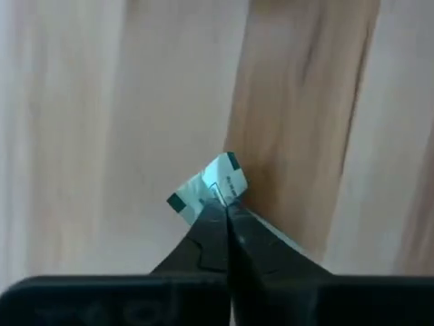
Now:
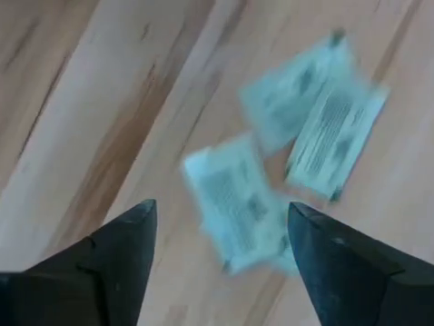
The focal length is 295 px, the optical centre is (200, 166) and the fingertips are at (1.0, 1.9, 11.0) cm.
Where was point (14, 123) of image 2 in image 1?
[327, 137]
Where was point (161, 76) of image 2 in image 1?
out of view
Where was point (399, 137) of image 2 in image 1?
out of view
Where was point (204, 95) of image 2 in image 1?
out of view
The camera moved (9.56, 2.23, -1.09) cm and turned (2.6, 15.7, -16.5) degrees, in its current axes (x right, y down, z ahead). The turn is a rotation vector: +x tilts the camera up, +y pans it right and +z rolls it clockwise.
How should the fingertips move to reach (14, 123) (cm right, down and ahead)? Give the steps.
In image 1: (327, 137)
Lens distortion: small
Without the rotation = (327, 137) rotated by (-2.6, -15.7, 16.5) degrees = (241, 175)
Parallax in x = 241 − 14 = 227 px
Pixels from centre = 241 − 200 = 41 px
Depth = (focal length × move right − pixels from centre × move ahead) / parallax = (295 × 9.56 − 41 × (-1.09)) / 227 = (2820.2 − (-44.69)) / 227 = 2864.89 / 227 = 12.6 cm
Right of the camera = (x − centre x) × depth / focal length = (14 − 200) × 12.6 / 295 = -7.9 cm
Down from the camera = (y − centre y) × depth / focal length = (123 − 166) × 12.6 / 295 = -1.8 cm
From the fingertips = (right, down, depth) − fingertips = (-7.9, -1.8, 12.6) − (1.0, 1.9, 11.0) = (-8.9, -3.7, 1.6) cm
Would closing now pinch that exact spot? no
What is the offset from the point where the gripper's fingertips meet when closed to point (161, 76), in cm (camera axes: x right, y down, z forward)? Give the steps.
In image 1: out of view, so can't triangulate
Depth by eye ≈ 13.5 cm
Right of the camera = (x − centre x) × depth / focal length = (161 − 200) × 13.5 / 295 = -1.8 cm
Down from the camera = (y − centre y) × depth / focal length = (76 − 166) × 13.5 / 295 = -4.1 cm
From the fingertips = (right, down, depth) − fingertips = (-1.8, -4.1, 13.5) − (1.0, 1.9, 11.0) = (-2.8, -6.0, 2.5) cm
Would closing now pinch that exact spot? no
